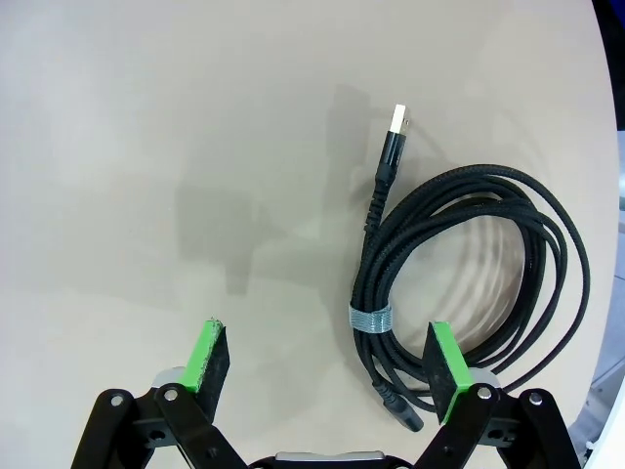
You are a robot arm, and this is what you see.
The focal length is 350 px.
Prompt: Please report how much more distance separates the camera from point (445, 262) than from point (198, 420). Use metres.
Response: 0.103

Prompt: Under 0.08 m from the camera, point (381, 73)? Answer yes or no.
Response: no

Prompt: Taking 0.4 m as the threshold, is point (330, 187) beyond it from the camera? Answer yes or no.
Response: no

Prompt: In the actual world, point (381, 73) is how far from point (198, 420)? Use metres.
Response: 0.160

Prompt: How far off is point (145, 153) from whoever took this picture? Use metres.
Response: 0.145

